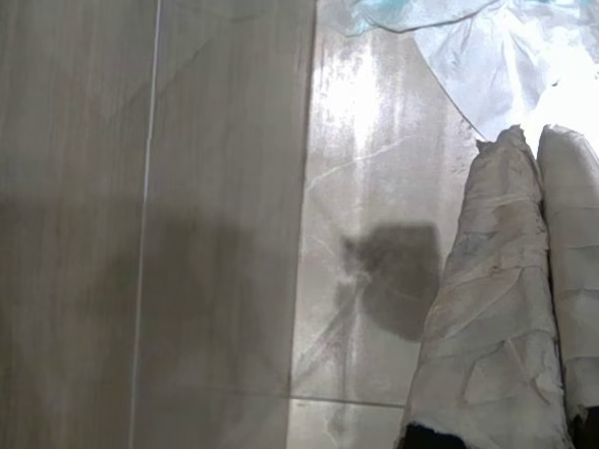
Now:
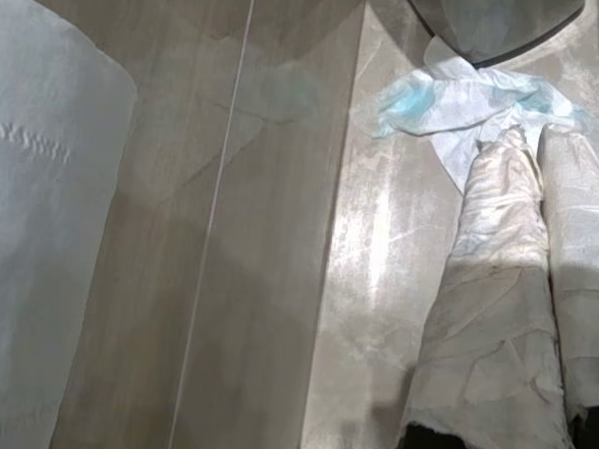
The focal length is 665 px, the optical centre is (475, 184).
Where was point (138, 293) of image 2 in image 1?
[54, 300]
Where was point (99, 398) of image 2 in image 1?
[20, 433]
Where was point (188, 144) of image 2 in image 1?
[98, 100]
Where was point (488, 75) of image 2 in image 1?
out of view
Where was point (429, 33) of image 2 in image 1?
out of view
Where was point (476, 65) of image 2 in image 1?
out of view
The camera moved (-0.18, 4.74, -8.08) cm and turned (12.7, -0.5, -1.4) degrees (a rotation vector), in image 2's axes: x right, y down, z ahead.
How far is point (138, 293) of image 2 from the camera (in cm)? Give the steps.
Match in image 1: (54, 300)
Lens distortion: too large to triangulate
Estimated depth ≈ 34.2 cm
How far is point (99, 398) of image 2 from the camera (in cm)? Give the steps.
Match in image 1: (20, 433)
Lens distortion: too large to triangulate
Estimated depth ≈ 31.7 cm
